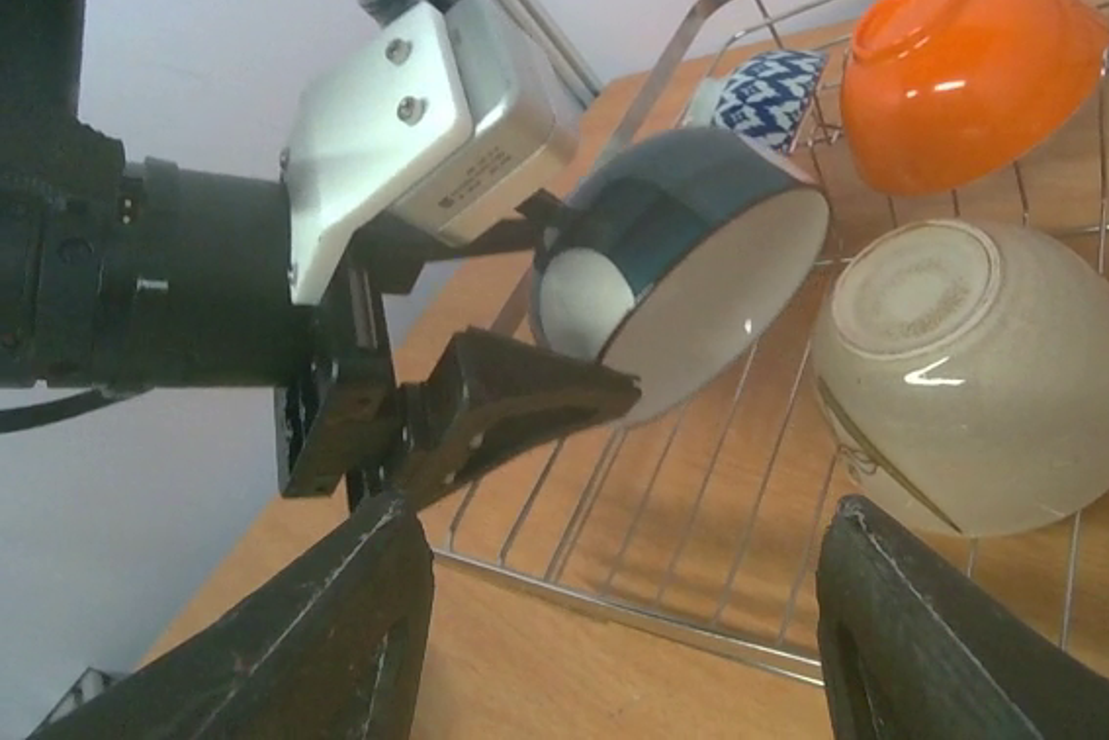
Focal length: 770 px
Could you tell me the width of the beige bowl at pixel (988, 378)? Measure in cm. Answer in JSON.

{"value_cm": 10.1}

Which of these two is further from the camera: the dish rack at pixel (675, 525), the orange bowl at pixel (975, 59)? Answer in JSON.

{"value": "dish rack"}

